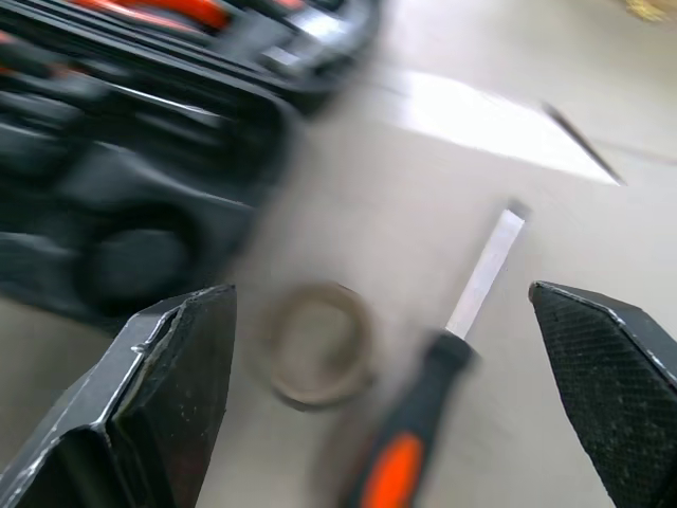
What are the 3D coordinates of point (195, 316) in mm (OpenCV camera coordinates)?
(-25, 11, 76)

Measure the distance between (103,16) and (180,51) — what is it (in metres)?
0.052

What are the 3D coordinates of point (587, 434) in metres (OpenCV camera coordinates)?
(0.048, 0.034, 0.078)

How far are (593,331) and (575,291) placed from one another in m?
0.012

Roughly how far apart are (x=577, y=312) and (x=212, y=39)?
23.6cm

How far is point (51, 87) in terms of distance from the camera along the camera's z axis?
212 millimetres

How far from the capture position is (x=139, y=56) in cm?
21.9

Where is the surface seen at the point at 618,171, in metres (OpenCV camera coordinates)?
(0.172, -0.051, 0.250)

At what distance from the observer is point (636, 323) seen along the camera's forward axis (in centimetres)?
6.9

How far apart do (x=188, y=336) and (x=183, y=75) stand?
193 millimetres

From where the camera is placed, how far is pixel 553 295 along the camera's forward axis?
90 millimetres

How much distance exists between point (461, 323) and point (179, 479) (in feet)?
0.459

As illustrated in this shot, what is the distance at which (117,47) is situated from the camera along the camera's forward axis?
220 mm

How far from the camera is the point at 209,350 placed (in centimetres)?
8.1

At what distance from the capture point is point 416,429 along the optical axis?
0.151 m

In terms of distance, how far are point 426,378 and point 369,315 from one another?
0.035m

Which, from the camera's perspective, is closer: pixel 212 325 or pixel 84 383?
pixel 84 383

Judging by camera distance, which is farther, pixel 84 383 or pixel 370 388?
pixel 370 388

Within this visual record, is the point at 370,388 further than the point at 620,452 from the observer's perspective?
Yes

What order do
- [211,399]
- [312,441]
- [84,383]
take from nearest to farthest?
[84,383] < [211,399] < [312,441]

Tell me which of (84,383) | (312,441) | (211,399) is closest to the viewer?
(84,383)

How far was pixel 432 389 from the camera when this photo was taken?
0.158m

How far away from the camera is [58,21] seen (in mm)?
227
